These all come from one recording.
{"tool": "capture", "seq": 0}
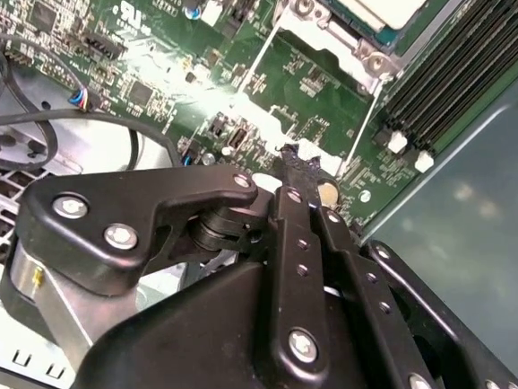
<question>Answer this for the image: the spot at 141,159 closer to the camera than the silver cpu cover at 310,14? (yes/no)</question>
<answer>no</answer>
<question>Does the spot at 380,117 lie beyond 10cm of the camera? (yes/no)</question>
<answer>yes</answer>
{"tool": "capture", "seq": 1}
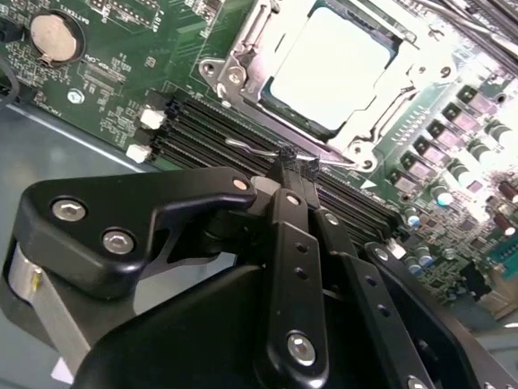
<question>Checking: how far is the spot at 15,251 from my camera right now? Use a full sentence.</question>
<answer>The distance from the camera to the spot at 15,251 is 7.4cm.</answer>
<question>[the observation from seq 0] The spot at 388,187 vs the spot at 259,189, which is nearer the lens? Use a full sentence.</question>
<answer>Looking at the spot at 388,187 and the spot at 259,189, what sits nearer the lens is the spot at 259,189.</answer>
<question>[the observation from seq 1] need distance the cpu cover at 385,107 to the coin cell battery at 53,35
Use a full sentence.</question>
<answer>The segment joining the cpu cover at 385,107 and the coin cell battery at 53,35 has a length of 15.4cm.</answer>
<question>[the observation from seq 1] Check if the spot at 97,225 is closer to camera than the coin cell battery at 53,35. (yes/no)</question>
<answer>yes</answer>
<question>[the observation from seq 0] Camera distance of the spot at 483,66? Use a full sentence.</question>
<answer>The distance from the camera to the spot at 483,66 comes out to 18.2cm.</answer>
